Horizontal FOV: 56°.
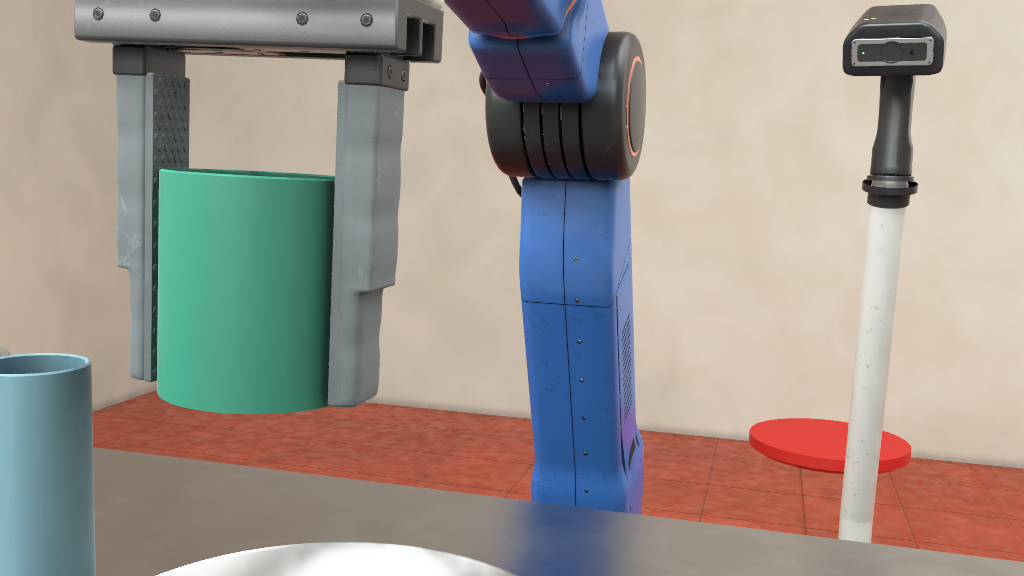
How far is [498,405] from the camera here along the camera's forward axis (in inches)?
167.99

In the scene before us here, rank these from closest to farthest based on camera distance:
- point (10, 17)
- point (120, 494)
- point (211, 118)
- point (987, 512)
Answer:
point (120, 494), point (987, 512), point (10, 17), point (211, 118)

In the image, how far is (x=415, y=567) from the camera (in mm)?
452

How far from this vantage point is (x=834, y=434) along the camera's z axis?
2.29m

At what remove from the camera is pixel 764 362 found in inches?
155.29

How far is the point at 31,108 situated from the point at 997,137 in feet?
11.97

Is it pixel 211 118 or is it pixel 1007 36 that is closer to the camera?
pixel 1007 36

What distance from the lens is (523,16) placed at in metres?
0.61

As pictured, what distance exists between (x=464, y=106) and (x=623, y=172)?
3.46m

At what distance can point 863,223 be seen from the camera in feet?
12.42

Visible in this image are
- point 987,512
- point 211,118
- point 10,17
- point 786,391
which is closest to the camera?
point 987,512

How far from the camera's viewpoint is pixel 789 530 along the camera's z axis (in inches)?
117.95

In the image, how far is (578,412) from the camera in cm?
89.0

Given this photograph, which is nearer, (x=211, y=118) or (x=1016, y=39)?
(x=1016, y=39)

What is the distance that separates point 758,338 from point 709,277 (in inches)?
12.48

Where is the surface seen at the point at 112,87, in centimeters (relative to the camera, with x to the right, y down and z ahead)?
(-169.7, -85.2, 410.5)

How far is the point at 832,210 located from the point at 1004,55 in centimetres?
82.5

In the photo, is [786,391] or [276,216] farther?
[786,391]

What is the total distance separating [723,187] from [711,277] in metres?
0.37

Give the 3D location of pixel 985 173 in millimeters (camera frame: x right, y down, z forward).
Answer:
(1790, -433, 3653)

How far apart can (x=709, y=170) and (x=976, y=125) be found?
1.00 m

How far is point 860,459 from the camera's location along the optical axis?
119.1 cm

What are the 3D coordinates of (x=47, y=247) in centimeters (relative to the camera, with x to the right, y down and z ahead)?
(-182.5, -15.9, 379.6)
